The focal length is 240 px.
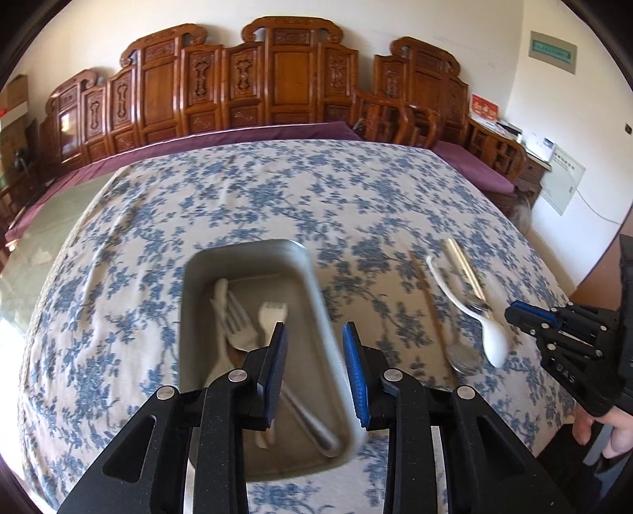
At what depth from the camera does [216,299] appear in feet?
0.80

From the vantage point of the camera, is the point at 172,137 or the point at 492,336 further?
the point at 172,137

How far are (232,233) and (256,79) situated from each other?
3.614ft

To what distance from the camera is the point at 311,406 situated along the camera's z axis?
190mm

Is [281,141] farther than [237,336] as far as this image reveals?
Yes

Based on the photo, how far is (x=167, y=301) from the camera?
24.5cm

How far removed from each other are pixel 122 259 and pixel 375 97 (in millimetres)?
1073

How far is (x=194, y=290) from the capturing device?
22.1 centimetres

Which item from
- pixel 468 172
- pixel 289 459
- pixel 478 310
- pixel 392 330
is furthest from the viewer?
pixel 468 172

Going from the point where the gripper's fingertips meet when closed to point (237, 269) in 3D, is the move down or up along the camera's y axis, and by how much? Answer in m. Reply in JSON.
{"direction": "up", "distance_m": 0.034}

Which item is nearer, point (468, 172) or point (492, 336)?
point (492, 336)

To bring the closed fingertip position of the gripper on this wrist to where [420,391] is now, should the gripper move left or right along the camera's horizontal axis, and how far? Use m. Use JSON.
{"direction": "right", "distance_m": 0.035}

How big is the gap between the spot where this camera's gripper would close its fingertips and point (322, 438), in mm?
116

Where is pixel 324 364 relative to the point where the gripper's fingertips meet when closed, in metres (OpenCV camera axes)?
(0.008, 0.055, 0.085)

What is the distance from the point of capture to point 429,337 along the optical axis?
0.796ft

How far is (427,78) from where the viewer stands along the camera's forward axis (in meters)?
1.02

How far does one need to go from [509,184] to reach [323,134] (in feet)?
3.22

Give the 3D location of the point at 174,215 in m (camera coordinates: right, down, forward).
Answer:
(-0.239, -0.091, 0.353)

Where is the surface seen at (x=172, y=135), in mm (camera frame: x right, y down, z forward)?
(-762, -709, 980)

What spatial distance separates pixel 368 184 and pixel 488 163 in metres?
1.22

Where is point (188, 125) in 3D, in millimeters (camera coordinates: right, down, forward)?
(-667, -751, 976)

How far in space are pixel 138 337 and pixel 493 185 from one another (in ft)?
4.34

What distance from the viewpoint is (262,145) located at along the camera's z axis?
567 mm

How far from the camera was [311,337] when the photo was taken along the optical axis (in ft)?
0.77

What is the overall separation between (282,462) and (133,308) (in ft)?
0.78

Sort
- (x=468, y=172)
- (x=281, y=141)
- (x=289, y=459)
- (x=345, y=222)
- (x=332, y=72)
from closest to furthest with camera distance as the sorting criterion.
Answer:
(x=289, y=459)
(x=345, y=222)
(x=281, y=141)
(x=468, y=172)
(x=332, y=72)

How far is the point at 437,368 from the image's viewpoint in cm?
21.8
